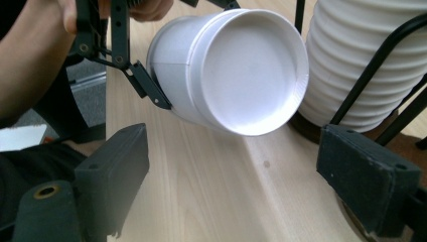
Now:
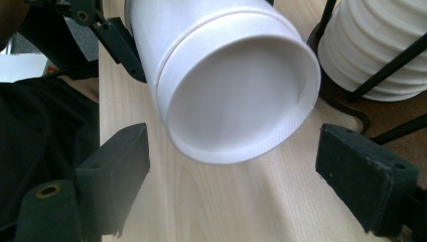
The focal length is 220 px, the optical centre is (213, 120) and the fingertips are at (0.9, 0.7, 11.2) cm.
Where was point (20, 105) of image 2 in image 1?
[27, 170]
